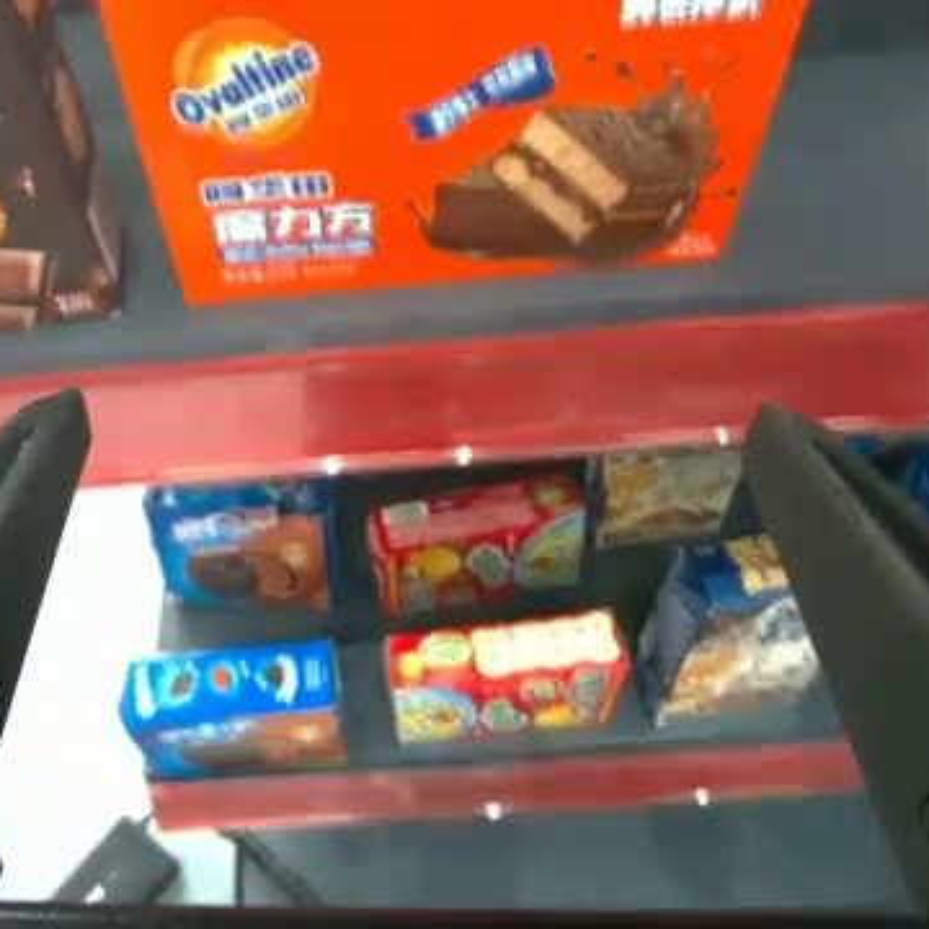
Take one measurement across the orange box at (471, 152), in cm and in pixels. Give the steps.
Real span ~ 17.0 cm
Edges: (143, 152), (757, 152)
Apparent span = 757 - 143 = 614 px
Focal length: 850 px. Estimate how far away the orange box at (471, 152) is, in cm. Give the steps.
Distance = focal length * real span / apparent span = 850 * 17.0 / 614 = 23.5 cm
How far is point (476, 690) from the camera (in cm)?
53.9
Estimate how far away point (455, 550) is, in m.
0.604
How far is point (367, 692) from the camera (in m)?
0.611
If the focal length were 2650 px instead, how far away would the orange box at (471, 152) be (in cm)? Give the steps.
Distance = focal length * real span / apparent span = 2650 * 17.0 / 614 = 73.4 cm
